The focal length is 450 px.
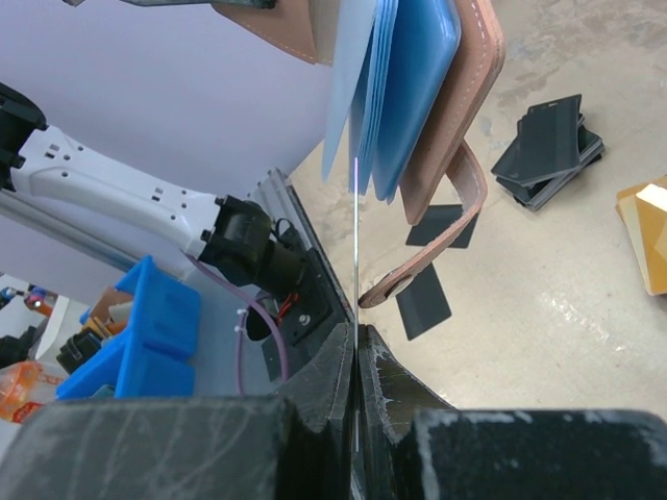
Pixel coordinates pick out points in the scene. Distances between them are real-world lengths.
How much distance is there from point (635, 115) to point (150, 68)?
644 millimetres

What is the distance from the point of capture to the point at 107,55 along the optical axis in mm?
672

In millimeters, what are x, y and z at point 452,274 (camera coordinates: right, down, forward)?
(122, 25, 453)

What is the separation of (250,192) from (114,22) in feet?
1.097

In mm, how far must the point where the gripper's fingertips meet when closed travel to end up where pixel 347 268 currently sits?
428

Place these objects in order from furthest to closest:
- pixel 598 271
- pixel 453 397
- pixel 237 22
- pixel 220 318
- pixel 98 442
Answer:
pixel 220 318 > pixel 453 397 > pixel 598 271 > pixel 237 22 > pixel 98 442

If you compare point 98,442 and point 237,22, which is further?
point 237,22

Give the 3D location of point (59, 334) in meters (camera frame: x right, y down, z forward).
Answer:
(-0.676, 0.211, 1.157)

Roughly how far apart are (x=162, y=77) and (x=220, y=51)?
0.097m

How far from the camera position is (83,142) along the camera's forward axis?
0.733 metres

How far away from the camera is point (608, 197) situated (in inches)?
14.75

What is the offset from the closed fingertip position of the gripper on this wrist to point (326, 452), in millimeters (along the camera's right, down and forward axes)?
(-9, -8, -103)

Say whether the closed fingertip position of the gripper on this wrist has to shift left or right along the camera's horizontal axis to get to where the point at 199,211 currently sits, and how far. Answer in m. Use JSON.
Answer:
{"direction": "left", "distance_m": 0.157}

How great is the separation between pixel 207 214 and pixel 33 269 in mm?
617

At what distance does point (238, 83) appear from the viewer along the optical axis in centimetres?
74.4

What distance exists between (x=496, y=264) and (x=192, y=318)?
519 millimetres

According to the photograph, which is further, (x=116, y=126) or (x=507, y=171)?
(x=116, y=126)

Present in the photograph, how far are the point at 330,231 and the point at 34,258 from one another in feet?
2.019

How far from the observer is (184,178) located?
81.3 cm

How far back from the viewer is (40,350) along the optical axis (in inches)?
46.61

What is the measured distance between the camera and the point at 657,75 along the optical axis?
397 millimetres

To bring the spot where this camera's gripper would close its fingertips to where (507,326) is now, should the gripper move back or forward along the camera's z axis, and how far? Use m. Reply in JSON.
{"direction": "forward", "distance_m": 0.236}

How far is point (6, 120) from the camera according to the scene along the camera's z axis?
17.99 inches

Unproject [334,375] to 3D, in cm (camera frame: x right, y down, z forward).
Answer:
(0.0, 2.6, 9.4)

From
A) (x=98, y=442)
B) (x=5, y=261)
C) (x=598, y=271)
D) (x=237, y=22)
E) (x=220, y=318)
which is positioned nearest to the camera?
(x=98, y=442)

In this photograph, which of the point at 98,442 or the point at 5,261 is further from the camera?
the point at 5,261

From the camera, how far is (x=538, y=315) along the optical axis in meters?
0.369
